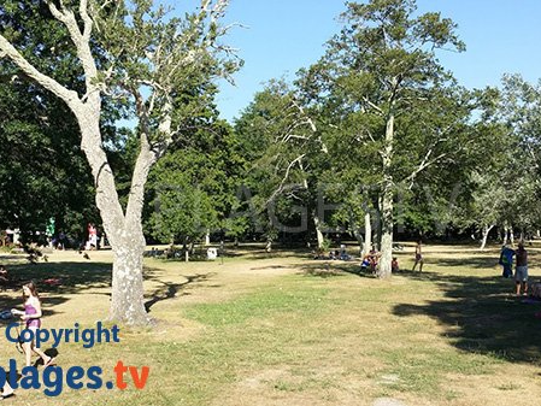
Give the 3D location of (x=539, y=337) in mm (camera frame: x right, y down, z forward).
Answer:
(5868, 2948, 11917)

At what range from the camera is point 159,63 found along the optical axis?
13.8 m

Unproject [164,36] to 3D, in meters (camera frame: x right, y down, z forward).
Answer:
(-2.73, -4.28, 13.83)

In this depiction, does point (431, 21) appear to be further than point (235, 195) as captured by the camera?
No

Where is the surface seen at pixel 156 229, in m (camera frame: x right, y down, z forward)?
(-8.16, 1.89, 38.30)

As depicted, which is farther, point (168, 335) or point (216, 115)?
point (216, 115)

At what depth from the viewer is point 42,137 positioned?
60.2 feet

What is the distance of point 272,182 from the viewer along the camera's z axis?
3745cm

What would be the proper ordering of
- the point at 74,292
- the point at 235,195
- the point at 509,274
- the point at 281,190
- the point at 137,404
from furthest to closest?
the point at 235,195 → the point at 281,190 → the point at 509,274 → the point at 74,292 → the point at 137,404

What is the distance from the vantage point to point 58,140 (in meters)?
19.2

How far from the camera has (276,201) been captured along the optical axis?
4915 centimetres

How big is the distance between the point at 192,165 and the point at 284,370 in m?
32.2

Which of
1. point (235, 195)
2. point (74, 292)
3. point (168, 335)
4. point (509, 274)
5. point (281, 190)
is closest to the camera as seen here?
point (168, 335)

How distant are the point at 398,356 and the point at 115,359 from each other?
5376 millimetres

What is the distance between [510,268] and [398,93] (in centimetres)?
932

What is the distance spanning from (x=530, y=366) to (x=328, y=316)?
6.04 meters

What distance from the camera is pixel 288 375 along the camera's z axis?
29.5ft

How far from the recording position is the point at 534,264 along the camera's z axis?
3376cm

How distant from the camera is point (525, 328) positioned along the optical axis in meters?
13.0

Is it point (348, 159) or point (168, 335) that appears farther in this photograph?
point (348, 159)

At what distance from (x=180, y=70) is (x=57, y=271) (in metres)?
20.9

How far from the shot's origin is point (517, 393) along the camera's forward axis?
8080 mm

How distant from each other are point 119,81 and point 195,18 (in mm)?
2642
